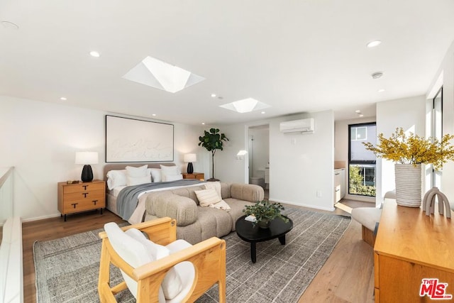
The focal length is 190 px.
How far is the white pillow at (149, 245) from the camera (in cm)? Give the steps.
Edge pixels: (133, 228), (164, 257)
True size ≈ 31.0 cm
Size in pixels = √((164 − 133)² + (257 − 228)²) = 42 px
Distance = focal length × true size ÷ size in pixels = 190 × 31.0 ÷ 42 = 140.2 cm
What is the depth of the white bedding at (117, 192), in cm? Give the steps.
Edge pixels: (125, 185), (114, 197)
True size ≈ 32.3 cm
Size in pixels = √((125 − 114)² + (197 − 185)²) = 16 px
Distance = focal length × true size ÷ size in pixels = 190 × 32.3 ÷ 16 = 383.6 cm
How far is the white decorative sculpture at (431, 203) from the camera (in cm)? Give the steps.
Edge pixels: (433, 187), (433, 213)
True size ≈ 19.1 cm
Size in pixels = 213 − 187 = 26 px
Distance = focal length × true size ÷ size in pixels = 190 × 19.1 ÷ 26 = 139.6 cm
